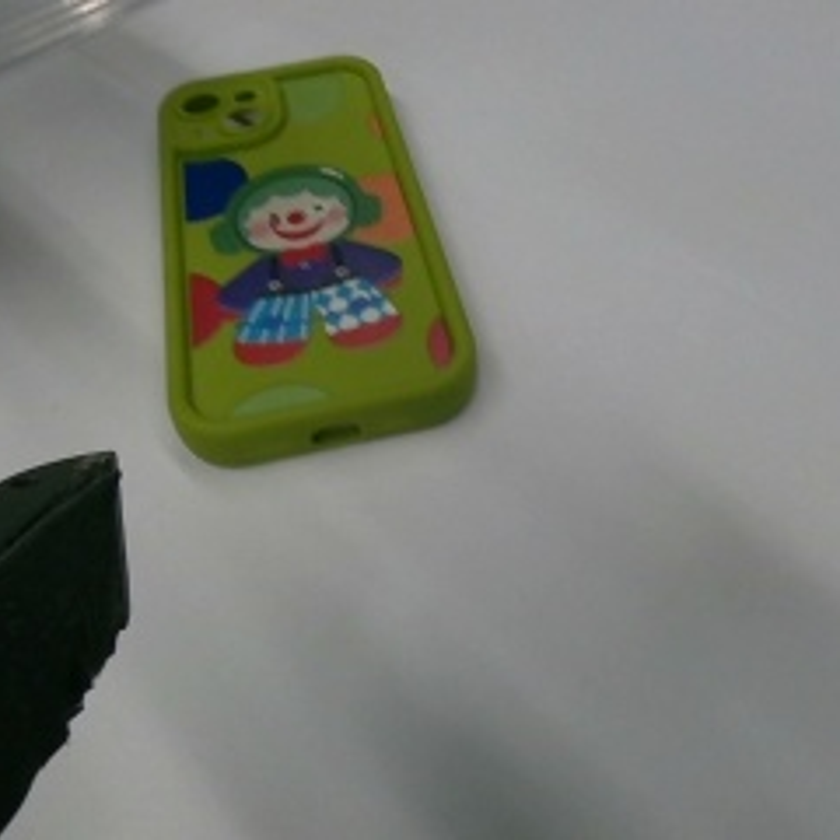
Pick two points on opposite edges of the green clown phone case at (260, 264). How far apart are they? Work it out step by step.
Physical span ≈ 7.5 cm
Edge pixels: (166, 284), (437, 227)
Span in the image = √((437 − 166)² + (284 − 227)²) = 277 px
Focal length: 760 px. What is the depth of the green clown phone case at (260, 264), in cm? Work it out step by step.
Depth = focal length × physical span ÷ span in the image = 760 × 7.5 ÷ 277 = 20.6 cm
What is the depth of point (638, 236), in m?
0.221
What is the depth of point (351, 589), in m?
0.164
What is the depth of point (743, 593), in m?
0.158
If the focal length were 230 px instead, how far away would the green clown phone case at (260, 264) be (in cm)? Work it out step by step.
Depth = focal length × physical span ÷ span in the image = 230 × 7.5 ÷ 277 = 6.2 cm
